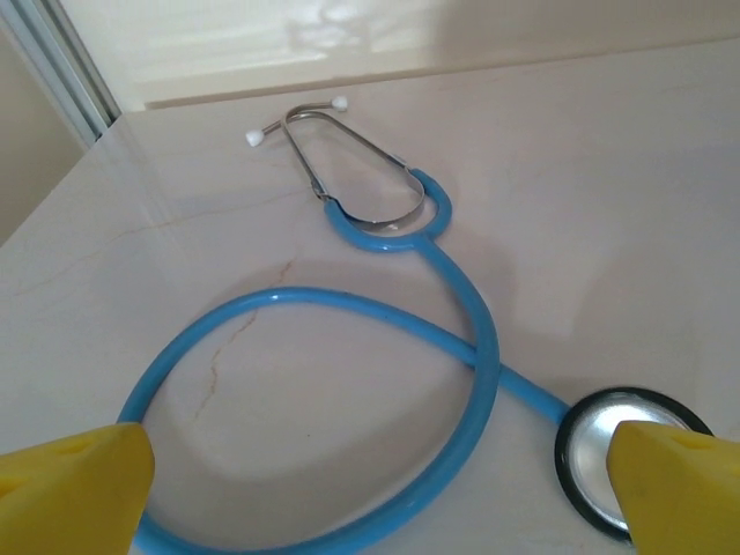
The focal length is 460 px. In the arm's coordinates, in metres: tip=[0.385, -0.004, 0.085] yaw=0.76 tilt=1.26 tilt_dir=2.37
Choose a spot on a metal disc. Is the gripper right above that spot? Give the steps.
Metal disc: pixel (590, 422)
Spot straight below the gripper: (402, 540)
Error right in the image ≈ 0.062 m
Error up in the image ≈ 0.029 m
Image right, in the arm's axes = (cos(yaw), sin(yaw)) = (cos(0.76), sin(0.76)) = (0.725, 0.689)
Image up, in the arm's axes = (-sin(yaw), cos(yaw)) = (-0.689, 0.725)
Move = error right · image right + error up · image up = 0.062 · (0.725, 0.689) + 0.029 · (-0.689, 0.725) = (0.025, 0.064) m
Target = tip + move = (0.385, -0.004) + (0.025, 0.064) = (0.410, 0.060) m
Length of the move = √(0.025² + 0.064²) = 0.069 m
Lined up (within 0.02 m)? 0.069 ≥ 0.02, so no
